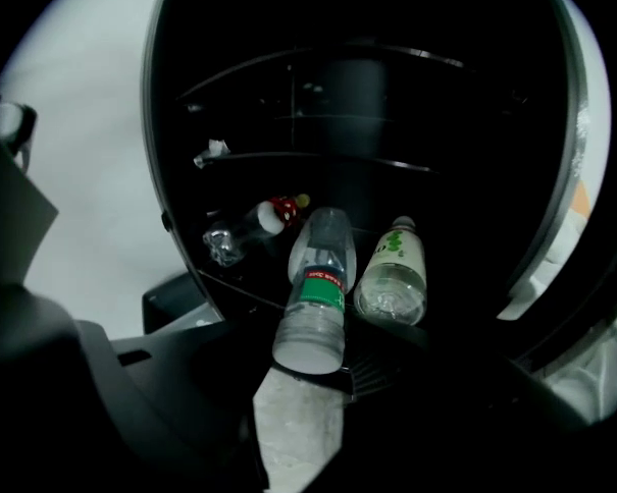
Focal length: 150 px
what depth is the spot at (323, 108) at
269 millimeters.
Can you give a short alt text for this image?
Several clear plastic bottles lie inside a dark, rounded space with black edges.
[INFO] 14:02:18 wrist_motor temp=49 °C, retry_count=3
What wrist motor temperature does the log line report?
49 °C
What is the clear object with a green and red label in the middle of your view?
A plastic bottle
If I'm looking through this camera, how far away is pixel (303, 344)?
67 millimeters.
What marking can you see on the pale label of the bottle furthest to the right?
It has green markings printed on a pale background.
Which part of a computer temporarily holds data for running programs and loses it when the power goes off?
RAM
